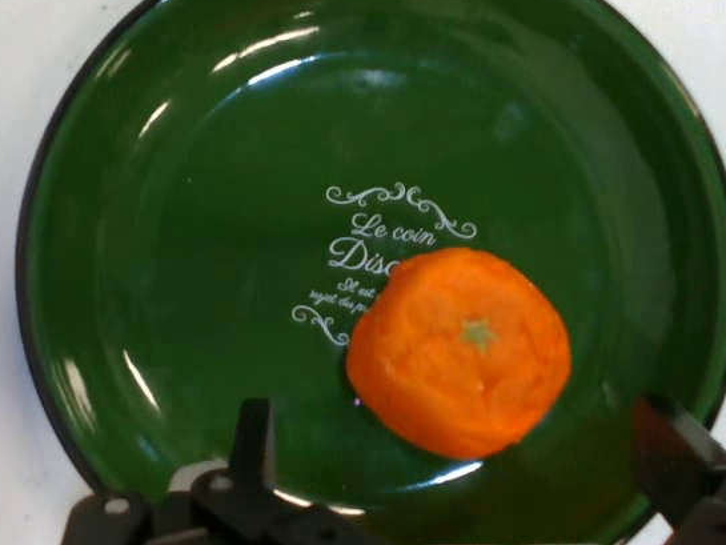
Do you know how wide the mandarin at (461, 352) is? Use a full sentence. For the mandarin at (461, 352), the width is 2.3 inches.
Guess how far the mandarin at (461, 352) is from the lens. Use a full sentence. In this image, the depth of the mandarin at (461, 352) is roughly 9.0 inches.
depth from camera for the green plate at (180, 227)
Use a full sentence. The range from the camera to the green plate at (180, 227) is 11.0 inches.
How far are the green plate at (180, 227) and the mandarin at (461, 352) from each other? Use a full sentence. The green plate at (180, 227) and the mandarin at (461, 352) are 4.3 inches apart.
